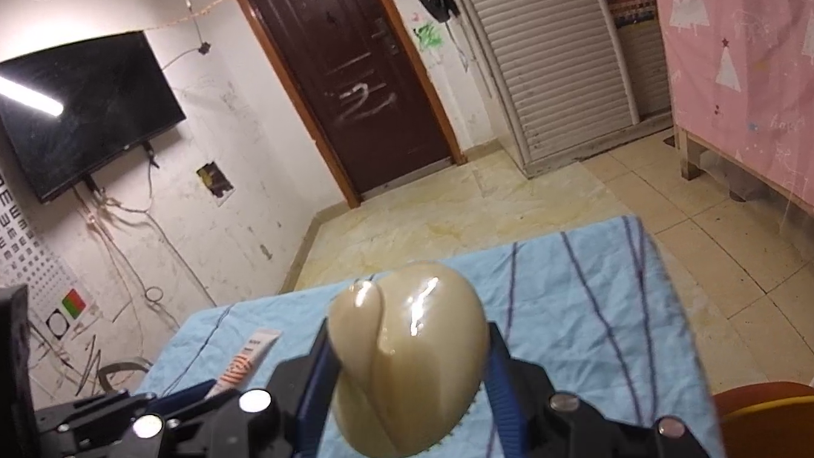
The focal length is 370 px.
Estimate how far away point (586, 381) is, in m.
0.182
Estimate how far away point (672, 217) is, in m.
1.236
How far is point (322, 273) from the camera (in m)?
2.124
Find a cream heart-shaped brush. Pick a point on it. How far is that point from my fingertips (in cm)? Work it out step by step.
Where the fingertips would meet: pixel (411, 346), depth ≈ 12.9 cm
Cream heart-shaped brush: pixel (409, 346), depth ≈ 9.7 cm
Forward = object depth - fingertip depth = 9.7 - 12.9 = -3.2 cm
Right of the fingertips ≈ -0.1 cm
Down from the fingertips ≈ -0.9 cm
Straight-line distance = sqrt(forward^2 + right^2 + down^2) = sqrt((-3.2)^2 + (-0.1)^2 + (-0.9)^2) = 3.3 cm
